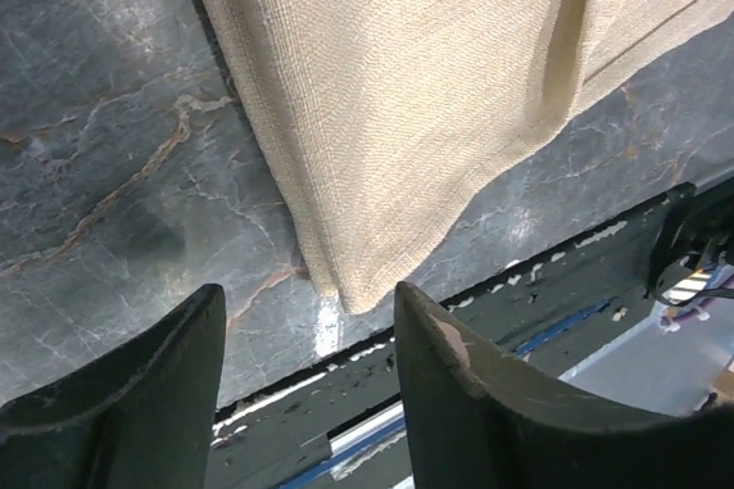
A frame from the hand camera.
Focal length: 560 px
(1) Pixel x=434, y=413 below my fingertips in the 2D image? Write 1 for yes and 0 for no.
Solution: 1
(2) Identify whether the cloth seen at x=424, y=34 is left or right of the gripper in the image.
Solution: right
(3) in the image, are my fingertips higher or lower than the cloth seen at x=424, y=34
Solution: lower
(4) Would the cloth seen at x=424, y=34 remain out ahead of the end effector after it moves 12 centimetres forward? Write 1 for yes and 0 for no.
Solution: 0
